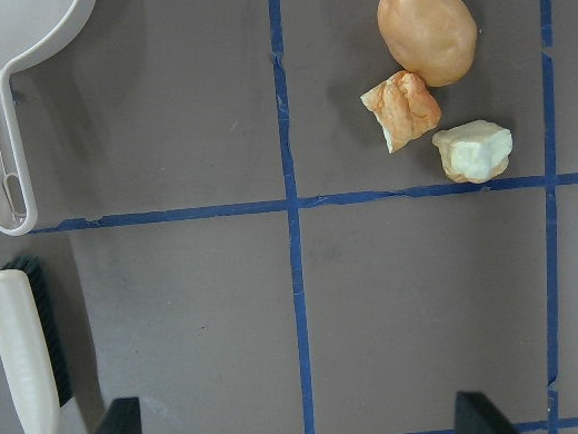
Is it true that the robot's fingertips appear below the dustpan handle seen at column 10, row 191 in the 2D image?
Yes.
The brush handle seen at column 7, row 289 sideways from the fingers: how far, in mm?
Left: 224 mm.
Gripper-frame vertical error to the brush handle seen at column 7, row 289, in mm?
Down: 28 mm.
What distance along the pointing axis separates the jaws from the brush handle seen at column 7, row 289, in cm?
27.2 cm.
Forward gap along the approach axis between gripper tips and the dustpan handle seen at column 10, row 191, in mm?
257 mm.
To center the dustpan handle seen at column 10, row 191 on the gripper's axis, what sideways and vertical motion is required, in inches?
Left: 8.3 in, up: 2.2 in.
